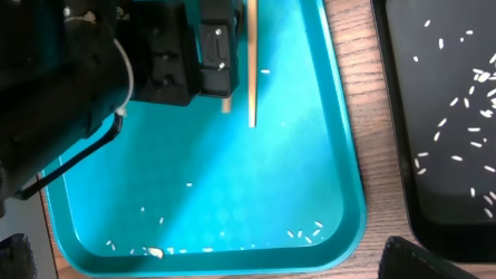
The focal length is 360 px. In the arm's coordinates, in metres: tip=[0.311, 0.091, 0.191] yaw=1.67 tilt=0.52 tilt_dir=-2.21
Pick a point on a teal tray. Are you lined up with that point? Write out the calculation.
Teal tray: at (200, 189)
Going straight down, the gripper lands at: (307, 149)
Error right in the picture ≈ -0.090 m
Error up in the picture ≈ -0.041 m
Picture right, in the arm's axes = (cos(yaw), sin(yaw)) = (cos(1.67), sin(1.67)) = (-0.099, 0.995)
Picture up, in the arm's axes = (-sin(yaw), cos(yaw)) = (-0.995, -0.099)
Move = error right × picture right + error up × picture up = -0.090 × (-0.099, 0.995) + (-0.041) × (-0.995, -0.099) = (0.050, -0.085) m
Target = tip + move = (0.311, 0.091) + (0.050, -0.085) = (0.361, 0.006) m
Distance to move = √(0.050² + (-0.085)²) = 0.099 m
Lined up (within 0.02 m)? 0.099 ≥ 0.02, so no
